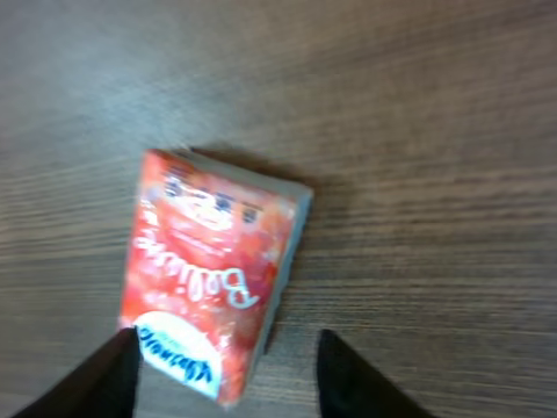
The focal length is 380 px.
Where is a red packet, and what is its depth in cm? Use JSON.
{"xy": [219, 214], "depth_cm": 10.8}
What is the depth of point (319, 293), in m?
0.13
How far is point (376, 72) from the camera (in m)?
0.11
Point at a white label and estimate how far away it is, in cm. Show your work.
Pixel: (178, 350)
Edges: (133, 323), (221, 373)
Span in the image = √((221 − 133)² + (373 − 323)²) = 101 px
Physical span ≈ 3.4 cm
Distance from the camera = focal length × physical span ÷ span in the image = 380 × 3.4 ÷ 101 = 12.8 cm
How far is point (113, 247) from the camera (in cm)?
16.6
